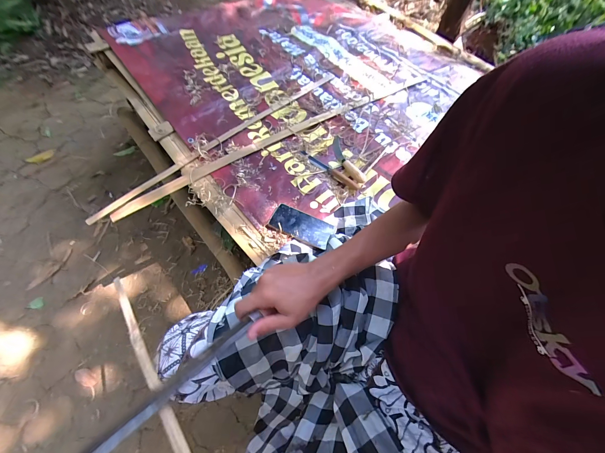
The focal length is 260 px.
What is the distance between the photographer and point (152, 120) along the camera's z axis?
828mm

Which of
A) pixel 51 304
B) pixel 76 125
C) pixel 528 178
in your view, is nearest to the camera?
pixel 528 178

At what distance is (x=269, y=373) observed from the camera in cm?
40.5

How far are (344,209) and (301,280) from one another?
0.38m

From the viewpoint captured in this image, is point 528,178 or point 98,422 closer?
point 528,178

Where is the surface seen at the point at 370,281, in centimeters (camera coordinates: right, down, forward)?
(11.2, 9.1, 42.5)

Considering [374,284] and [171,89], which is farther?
[171,89]

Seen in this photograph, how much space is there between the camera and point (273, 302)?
12.81 inches

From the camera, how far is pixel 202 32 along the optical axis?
3.499 feet

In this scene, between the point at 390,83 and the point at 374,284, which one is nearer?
the point at 374,284

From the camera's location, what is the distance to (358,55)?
1.08m

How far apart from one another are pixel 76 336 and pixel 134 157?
2.894 ft

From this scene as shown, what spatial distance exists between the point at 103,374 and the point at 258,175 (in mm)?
872

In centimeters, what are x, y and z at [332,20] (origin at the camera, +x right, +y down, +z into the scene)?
(15.1, -102.9, 127.8)

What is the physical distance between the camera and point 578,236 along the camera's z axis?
16.6 centimetres

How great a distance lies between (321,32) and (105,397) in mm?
1685

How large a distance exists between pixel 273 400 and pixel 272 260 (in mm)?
332

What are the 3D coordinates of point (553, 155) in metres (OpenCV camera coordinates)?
(0.169, -0.048, 0.173)

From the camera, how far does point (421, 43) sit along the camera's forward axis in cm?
113.3

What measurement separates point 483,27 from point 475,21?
71 millimetres

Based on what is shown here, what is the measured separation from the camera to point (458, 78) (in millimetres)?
981

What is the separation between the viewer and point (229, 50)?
103.8 centimetres

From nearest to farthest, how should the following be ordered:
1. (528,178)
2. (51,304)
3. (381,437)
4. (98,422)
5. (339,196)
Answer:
1. (528,178)
2. (381,437)
3. (339,196)
4. (98,422)
5. (51,304)
